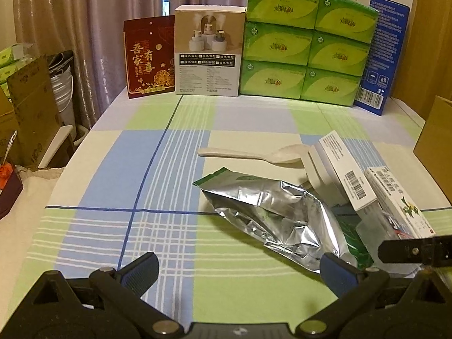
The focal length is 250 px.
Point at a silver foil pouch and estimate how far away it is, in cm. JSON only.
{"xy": [277, 213], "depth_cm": 23.1}
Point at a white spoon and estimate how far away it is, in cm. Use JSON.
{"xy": [287, 155], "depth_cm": 33.8}
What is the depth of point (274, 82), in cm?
47.9
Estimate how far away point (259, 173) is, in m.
0.320
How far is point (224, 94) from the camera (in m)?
0.485
